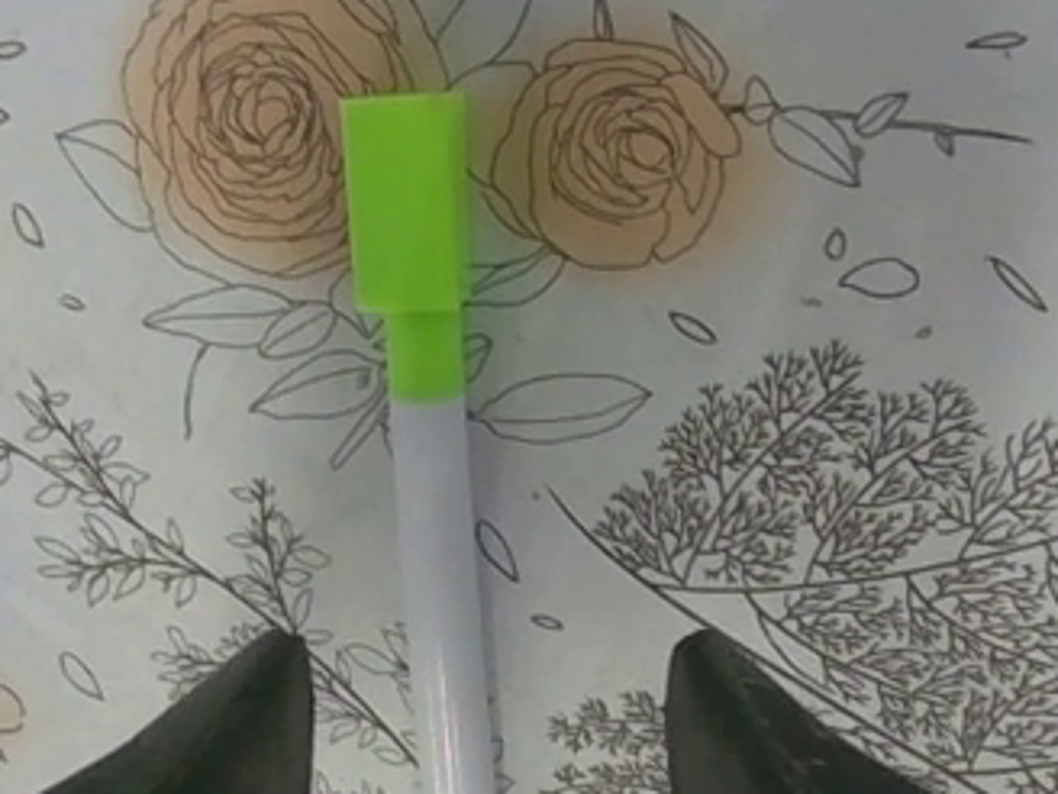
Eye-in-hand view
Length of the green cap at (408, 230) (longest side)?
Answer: Around 3 cm long.
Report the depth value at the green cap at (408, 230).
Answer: Somewhere near 15 cm.
